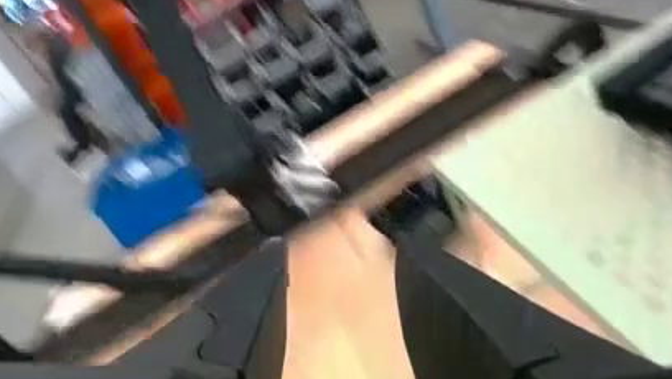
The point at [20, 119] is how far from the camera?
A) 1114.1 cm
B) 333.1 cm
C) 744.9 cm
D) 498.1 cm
D

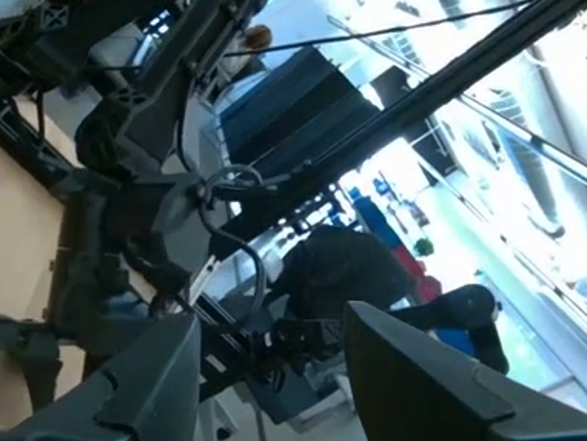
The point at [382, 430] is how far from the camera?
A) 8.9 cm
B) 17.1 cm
A

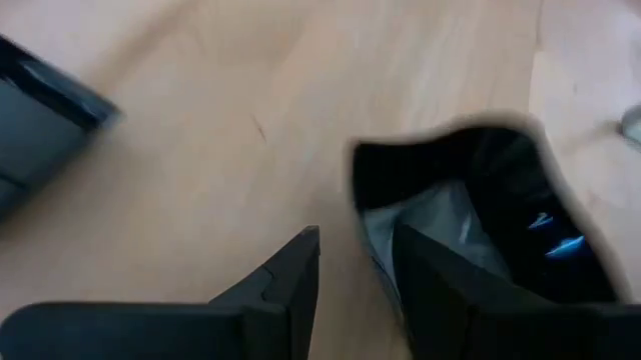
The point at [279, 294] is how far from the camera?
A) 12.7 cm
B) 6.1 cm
B

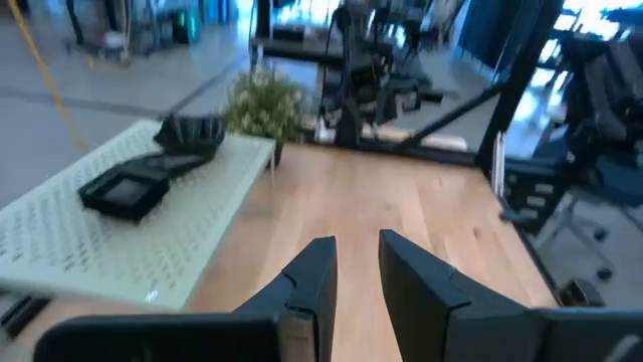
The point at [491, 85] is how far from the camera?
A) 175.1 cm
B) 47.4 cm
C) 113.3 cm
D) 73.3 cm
D

